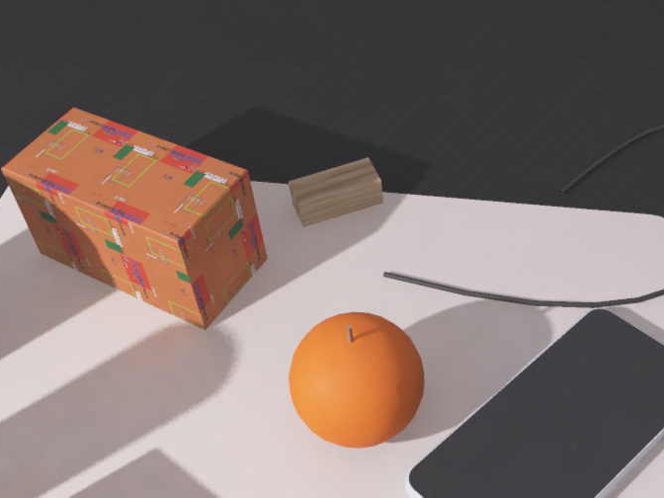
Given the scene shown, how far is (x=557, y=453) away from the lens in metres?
0.471

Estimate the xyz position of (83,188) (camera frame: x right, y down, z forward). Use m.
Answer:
(-0.139, -0.034, 0.543)

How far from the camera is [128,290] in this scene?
22.76 inches

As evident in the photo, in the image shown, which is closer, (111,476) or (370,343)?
(370,343)

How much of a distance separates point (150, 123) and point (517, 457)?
1.212 feet

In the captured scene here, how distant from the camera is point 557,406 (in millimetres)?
489

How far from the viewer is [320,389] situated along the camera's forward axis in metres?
0.457

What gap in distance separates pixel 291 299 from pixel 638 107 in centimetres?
27.4

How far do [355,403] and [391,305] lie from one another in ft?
0.373

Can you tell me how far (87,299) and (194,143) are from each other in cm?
14.8

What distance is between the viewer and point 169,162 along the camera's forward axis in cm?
55.0

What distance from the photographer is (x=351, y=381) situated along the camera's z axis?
0.453 meters

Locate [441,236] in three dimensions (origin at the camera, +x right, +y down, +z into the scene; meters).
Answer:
(0.066, -0.007, 0.590)

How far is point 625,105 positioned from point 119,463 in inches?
15.81

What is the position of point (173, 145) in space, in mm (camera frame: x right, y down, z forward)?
(-91, -60, 560)

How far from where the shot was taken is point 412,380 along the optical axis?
465mm

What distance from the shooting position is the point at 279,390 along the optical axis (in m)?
0.524

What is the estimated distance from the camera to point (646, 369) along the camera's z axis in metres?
0.499

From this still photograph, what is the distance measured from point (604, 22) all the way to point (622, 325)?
296 mm
